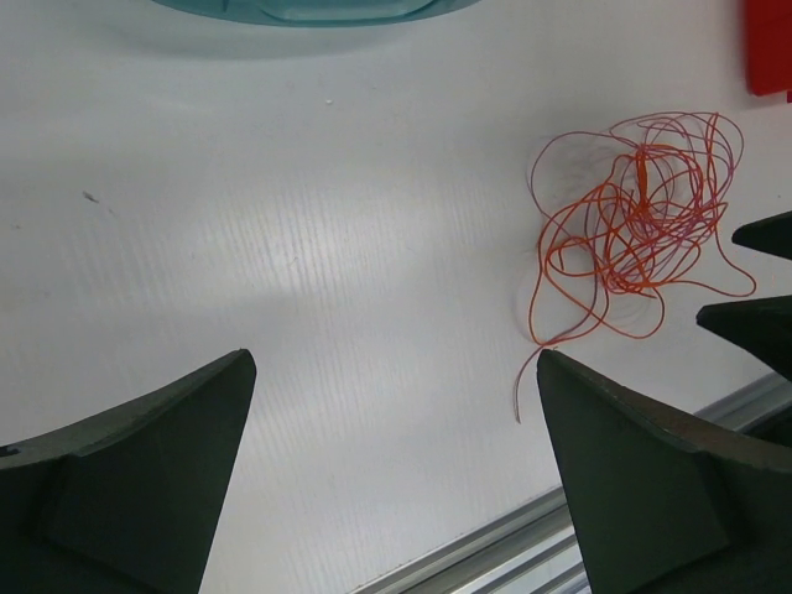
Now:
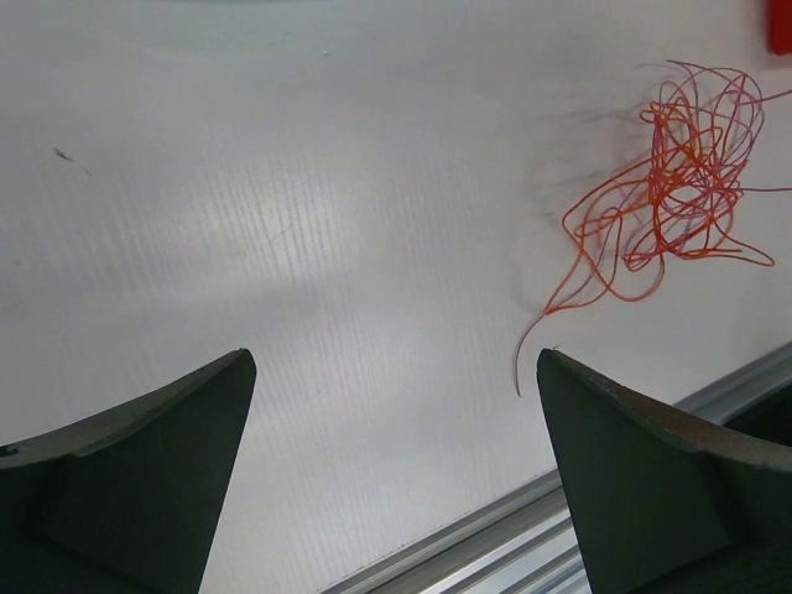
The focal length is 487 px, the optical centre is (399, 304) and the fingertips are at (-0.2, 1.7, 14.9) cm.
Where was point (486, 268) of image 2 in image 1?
[482, 300]
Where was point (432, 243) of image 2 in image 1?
[429, 275]
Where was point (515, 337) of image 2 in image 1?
[514, 367]
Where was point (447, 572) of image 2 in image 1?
[445, 591]
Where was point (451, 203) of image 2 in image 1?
[446, 239]
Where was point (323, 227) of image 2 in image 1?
[325, 260]
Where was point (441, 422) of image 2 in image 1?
[439, 445]
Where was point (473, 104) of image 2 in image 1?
[464, 147]
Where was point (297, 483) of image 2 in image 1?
[297, 501]
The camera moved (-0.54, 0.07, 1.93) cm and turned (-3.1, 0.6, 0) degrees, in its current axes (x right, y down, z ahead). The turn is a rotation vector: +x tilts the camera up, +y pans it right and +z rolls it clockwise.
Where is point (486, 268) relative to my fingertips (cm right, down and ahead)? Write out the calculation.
Match in image 1: (482, 300)
Lens distortion: small
Without the rotation = (482, 300) rotated by (3.1, -0.6, 0) degrees = (477, 274)
Parallax in x = 477 − 486 = -9 px, too small to triangulate
Depth ≈ 31.6 cm
Right of the camera = (x − centre x) × depth / focal length = (486 − 399) × 31.6 / 487 = 5.6 cm
Down from the camera = (y − centre y) × depth / focal length = (268 − 304) × 31.6 / 487 = -2.3 cm
From the fingertips = (right, down, depth) − fingertips = (5.6, -2.3, 31.6) − (-0.2, 1.7, 14.9) = (5.8, -4.0, 16.7) cm
Would the fingertips close on that exact spot? no
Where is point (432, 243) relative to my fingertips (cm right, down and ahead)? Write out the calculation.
Match in image 1: (429, 275)
Lens distortion: small
Without the rotation = (429, 275) rotated by (3.1, -0.6, 0) degrees = (424, 248)
Parallax in x = 424 − 432 = -8 px, too small to triangulate
Depth ≈ 29.6 cm
Right of the camera = (x − centre x) × depth / focal length = (432 − 399) × 29.6 / 487 = 2.0 cm
Down from the camera = (y − centre y) × depth / focal length = (243 − 304) × 29.6 / 487 = -3.7 cm
From the fingertips = (right, down, depth) − fingertips = (2.0, -3.7, 29.6) − (-0.2, 1.7, 14.9) = (2.2, -5.4, 14.7) cm
Would the fingertips close on that exact spot? no
